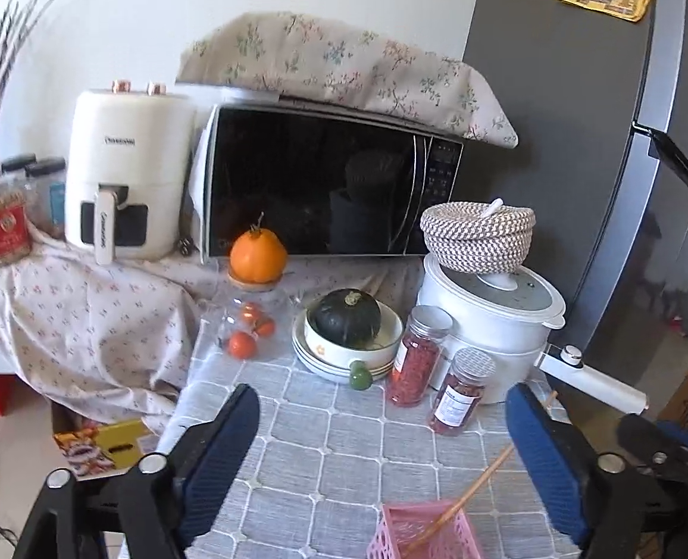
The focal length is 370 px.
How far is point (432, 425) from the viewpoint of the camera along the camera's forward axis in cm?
47.8

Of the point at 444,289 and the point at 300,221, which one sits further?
the point at 300,221

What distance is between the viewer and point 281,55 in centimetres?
44.3

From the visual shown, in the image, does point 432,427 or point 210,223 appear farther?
point 210,223

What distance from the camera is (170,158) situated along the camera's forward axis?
1.806 ft

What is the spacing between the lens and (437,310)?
0.490m

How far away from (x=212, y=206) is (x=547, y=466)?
0.552m

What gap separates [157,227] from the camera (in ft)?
1.899

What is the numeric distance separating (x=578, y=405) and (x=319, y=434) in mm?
730

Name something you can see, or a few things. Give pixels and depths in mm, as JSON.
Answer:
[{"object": "pink basket", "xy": [425, 552], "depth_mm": 248}, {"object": "checked counter", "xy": [326, 441], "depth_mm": 438}]

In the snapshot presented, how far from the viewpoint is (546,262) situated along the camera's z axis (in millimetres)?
681

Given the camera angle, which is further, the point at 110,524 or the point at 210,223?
the point at 210,223

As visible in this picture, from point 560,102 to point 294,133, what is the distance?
0.549 m

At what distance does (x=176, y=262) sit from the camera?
60.1cm

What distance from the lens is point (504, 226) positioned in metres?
0.454

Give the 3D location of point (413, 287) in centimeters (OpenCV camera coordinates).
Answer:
(15.3, 1.7, 79.3)

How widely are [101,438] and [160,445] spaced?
30.4 centimetres

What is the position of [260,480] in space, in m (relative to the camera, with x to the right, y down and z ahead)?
(-0.101, 0.226, 0.367)
